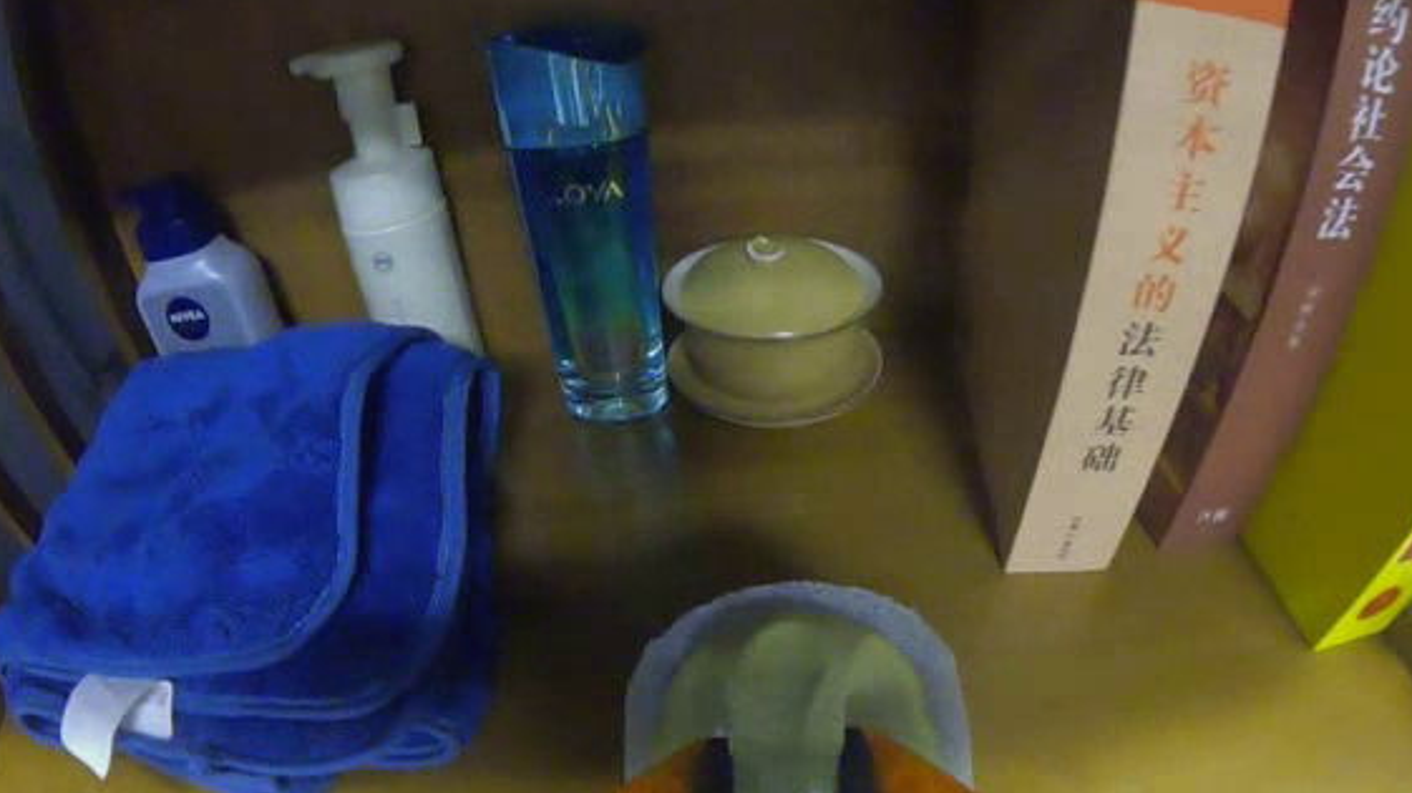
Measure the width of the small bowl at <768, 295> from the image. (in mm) 70 mm, roughly.
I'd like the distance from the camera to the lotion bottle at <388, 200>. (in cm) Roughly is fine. Roughly 29 cm.
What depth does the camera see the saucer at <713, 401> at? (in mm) Roughly 344 mm.
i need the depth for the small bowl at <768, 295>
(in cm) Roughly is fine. The small bowl at <768, 295> sits about 31 cm away.
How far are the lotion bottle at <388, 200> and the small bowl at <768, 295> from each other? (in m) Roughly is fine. I get 0.16 m.
